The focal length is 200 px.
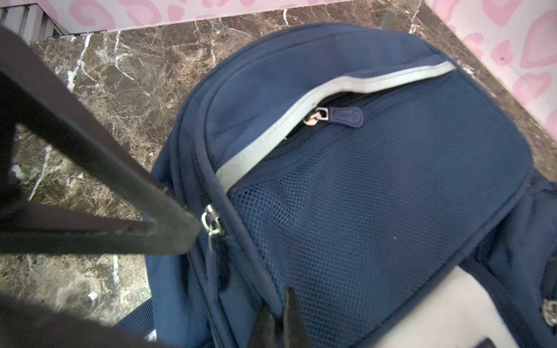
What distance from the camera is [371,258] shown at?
0.10m

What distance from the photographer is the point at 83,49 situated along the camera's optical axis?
292mm

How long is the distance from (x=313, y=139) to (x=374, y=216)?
0.182 ft

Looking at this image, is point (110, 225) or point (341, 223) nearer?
point (110, 225)

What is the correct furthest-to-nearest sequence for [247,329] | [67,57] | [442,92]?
[67,57]
[442,92]
[247,329]

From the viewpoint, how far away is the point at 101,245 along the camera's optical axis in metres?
0.07

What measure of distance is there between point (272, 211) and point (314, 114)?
0.06m

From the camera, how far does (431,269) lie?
4.26 inches

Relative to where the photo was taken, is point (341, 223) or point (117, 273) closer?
point (341, 223)

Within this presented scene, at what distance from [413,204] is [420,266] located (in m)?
0.03

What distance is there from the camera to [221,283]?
9.3cm

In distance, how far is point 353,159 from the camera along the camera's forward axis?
0.404ft

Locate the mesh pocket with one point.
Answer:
(376, 217)

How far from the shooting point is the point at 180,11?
0.38 m

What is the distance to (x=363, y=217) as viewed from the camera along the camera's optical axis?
11.2 cm

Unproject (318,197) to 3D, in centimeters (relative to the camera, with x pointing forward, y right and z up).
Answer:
(10.9, 2.4, -1.2)

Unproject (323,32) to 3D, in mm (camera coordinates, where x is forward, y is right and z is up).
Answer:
(132, 32, 90)
